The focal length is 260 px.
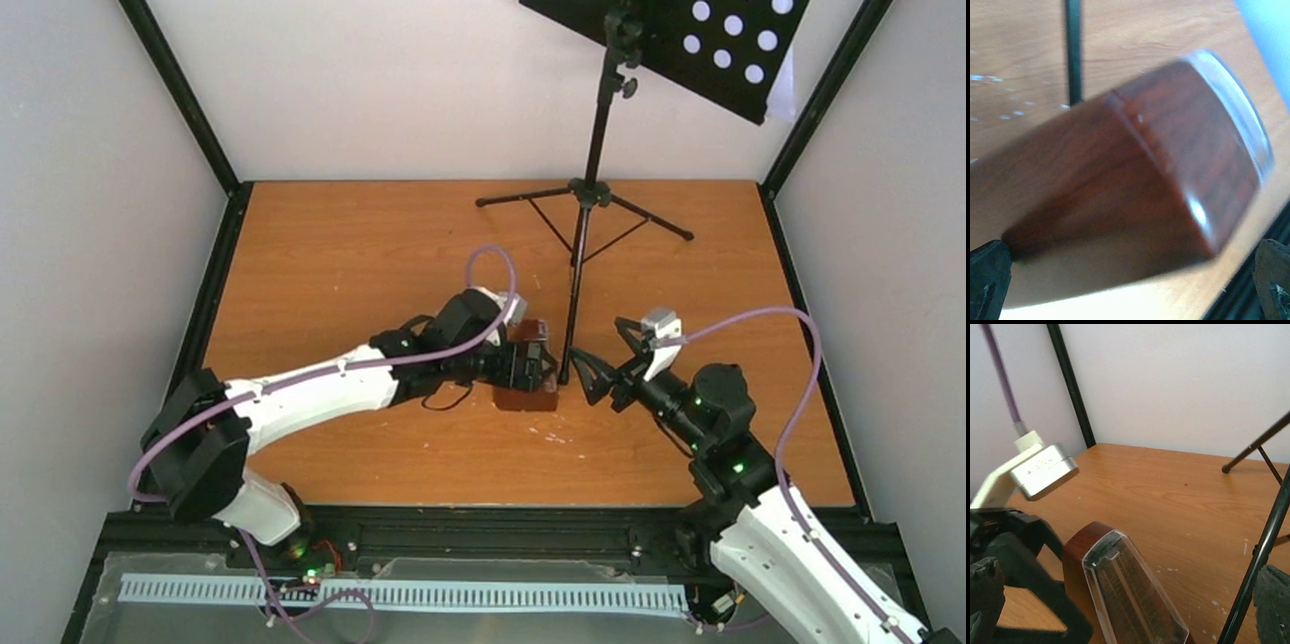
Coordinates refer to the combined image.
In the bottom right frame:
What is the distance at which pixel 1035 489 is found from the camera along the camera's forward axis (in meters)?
0.176

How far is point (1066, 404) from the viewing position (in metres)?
0.907

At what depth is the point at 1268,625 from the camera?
84 mm

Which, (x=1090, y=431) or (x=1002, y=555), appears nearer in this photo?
(x=1002, y=555)

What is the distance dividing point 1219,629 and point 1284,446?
1.382 feet

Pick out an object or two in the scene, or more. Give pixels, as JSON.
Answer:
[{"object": "red-brown metronome", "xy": [1114, 591]}]

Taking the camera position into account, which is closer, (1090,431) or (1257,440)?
(1257,440)

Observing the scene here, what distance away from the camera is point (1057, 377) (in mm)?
865

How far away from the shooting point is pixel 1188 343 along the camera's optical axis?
22.62 inches

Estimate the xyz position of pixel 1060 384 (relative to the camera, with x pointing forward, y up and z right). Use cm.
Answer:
(87.8, 33.9, -23.4)

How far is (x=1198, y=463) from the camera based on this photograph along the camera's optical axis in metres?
0.655

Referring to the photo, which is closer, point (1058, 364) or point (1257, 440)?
point (1257, 440)

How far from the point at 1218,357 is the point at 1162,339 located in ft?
0.470

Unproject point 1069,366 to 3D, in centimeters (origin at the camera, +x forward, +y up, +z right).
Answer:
(85.9, 38.9, -20.1)

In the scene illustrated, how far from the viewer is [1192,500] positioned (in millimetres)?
529

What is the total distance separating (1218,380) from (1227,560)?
393 mm

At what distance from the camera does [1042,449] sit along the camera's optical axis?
7.05 inches

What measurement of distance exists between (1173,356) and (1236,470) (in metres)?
0.306
